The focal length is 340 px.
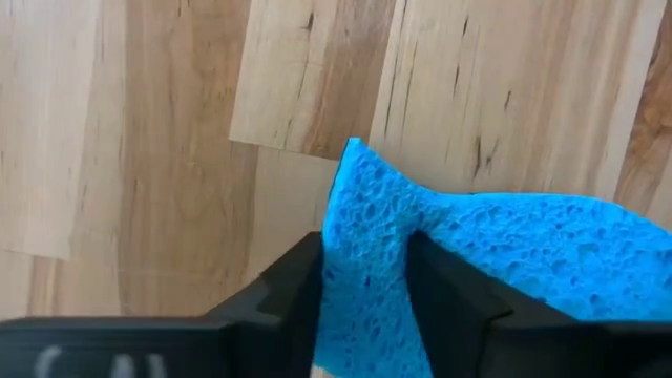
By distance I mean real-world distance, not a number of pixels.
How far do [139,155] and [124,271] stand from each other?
0.120ft

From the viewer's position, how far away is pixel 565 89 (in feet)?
0.351

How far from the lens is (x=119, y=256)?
0.105 m

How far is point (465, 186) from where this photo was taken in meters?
0.109

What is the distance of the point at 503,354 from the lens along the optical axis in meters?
0.056

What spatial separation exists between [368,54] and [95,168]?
0.089 metres

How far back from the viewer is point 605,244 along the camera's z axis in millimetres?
97

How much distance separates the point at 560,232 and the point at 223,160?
10.1 centimetres

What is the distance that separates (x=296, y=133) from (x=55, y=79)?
7.1cm

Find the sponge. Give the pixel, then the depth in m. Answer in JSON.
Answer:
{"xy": [361, 252], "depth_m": 0.093}

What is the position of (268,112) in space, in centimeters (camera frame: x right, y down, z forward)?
(-2.1, -2.4, 10.2)

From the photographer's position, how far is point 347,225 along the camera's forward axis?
92 millimetres

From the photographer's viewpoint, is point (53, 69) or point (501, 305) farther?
point (53, 69)

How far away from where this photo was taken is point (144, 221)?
0.341ft

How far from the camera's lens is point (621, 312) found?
0.098 meters

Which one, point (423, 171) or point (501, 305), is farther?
point (423, 171)

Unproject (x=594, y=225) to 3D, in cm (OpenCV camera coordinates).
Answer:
(7.4, 1.0, 9.7)
